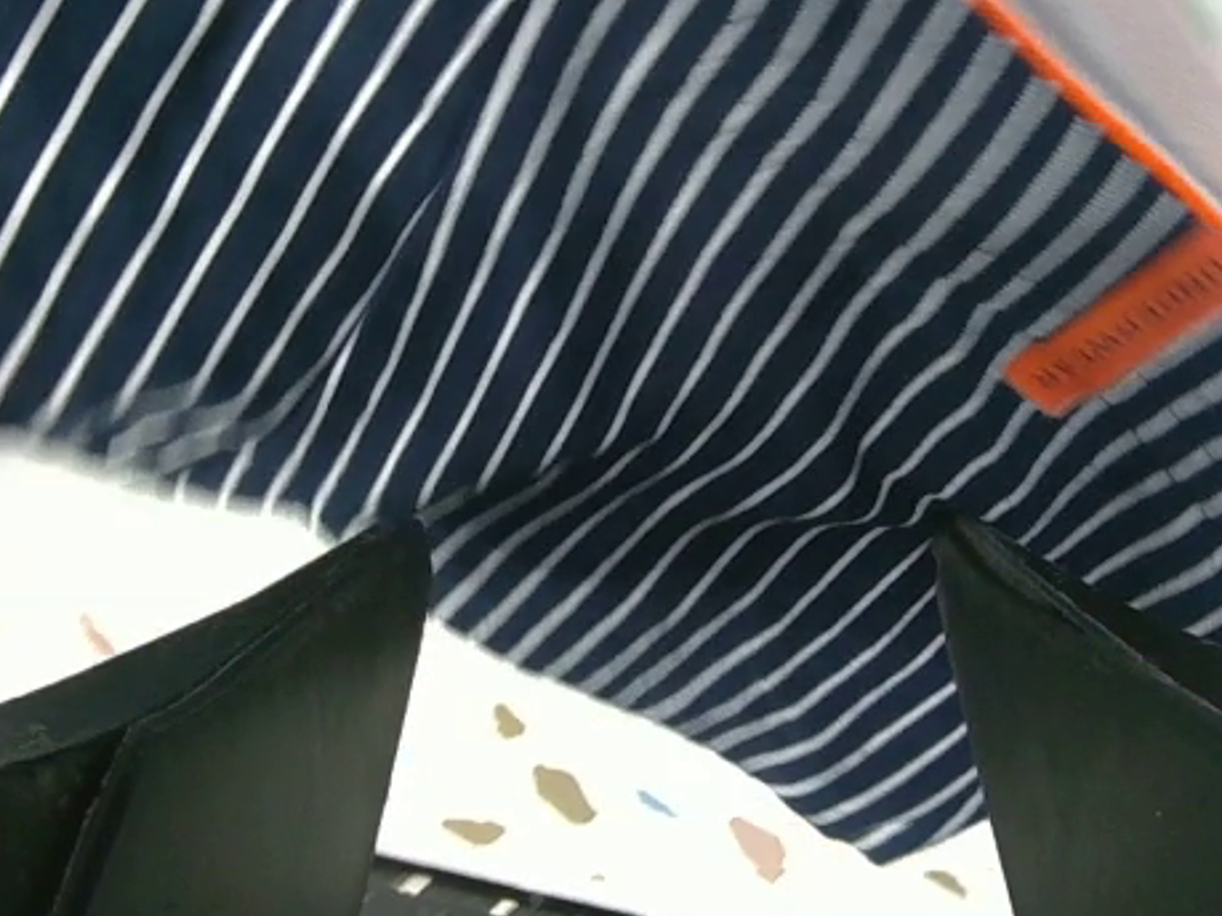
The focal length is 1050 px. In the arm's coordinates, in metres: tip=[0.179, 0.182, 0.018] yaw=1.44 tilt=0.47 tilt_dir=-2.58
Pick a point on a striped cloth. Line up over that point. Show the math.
Striped cloth: pixel (475, 147)
Spot straight below the gripper: (685, 531)
Gap right in the picture: about -0.026 m
Gap up in the picture: about 0.054 m
Picture right, in the arm's axes = (cos(yaw), sin(yaw)) = (cos(1.44), sin(1.44)) = (0.130, 0.991)
Picture up, in the arm's axes = (-sin(yaw), cos(yaw)) = (-0.991, 0.130)
Move = gap right * picture right + gap up * picture up = -0.026 * (0.130, 0.991) + 0.054 * (-0.991, 0.130) = (-0.057, -0.019) m
Target = tip + move = (0.179, 0.182) + (-0.057, -0.019) = (0.122, 0.163) m
Distance to move = sqrt((-0.057)^2 + (-0.019)^2) = 0.060 m
Lined up before the move (within 0.02 m)? 0.060 >= 0.02, so no
